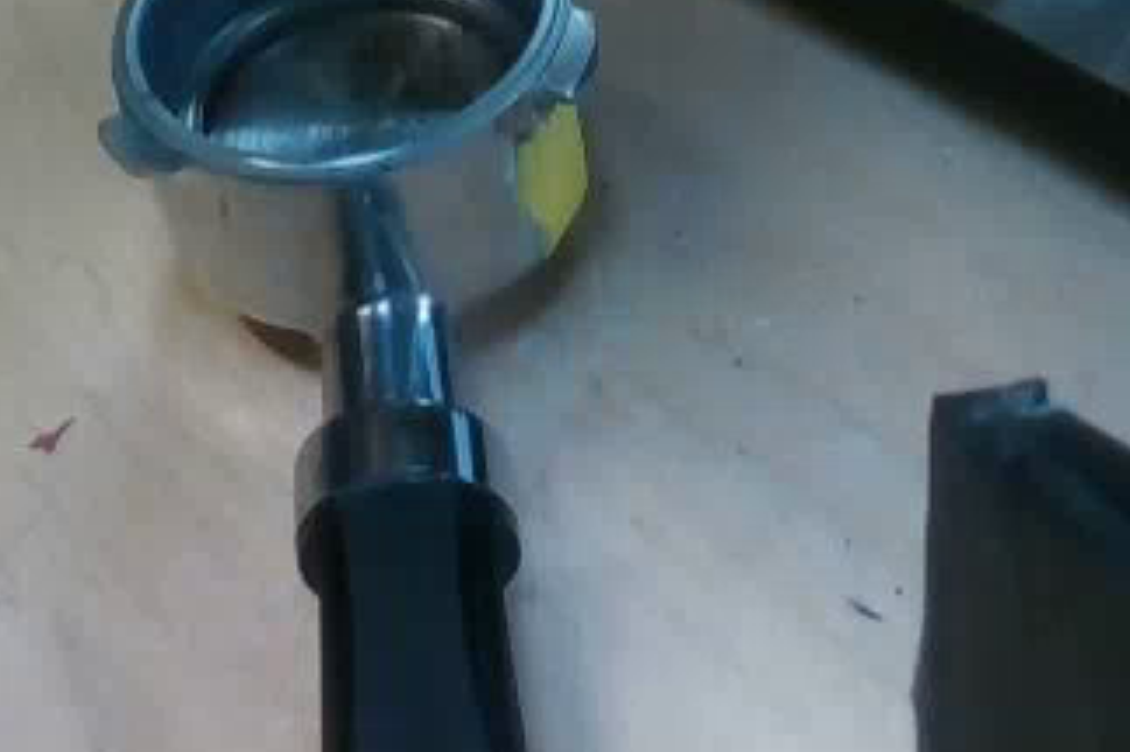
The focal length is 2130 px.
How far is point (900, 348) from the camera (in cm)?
27.4
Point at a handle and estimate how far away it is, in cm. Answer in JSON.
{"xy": [404, 561], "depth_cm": 23.5}
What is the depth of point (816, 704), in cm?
24.5
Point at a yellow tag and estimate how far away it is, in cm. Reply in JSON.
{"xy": [554, 159], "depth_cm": 26.5}
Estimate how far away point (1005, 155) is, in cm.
29.1
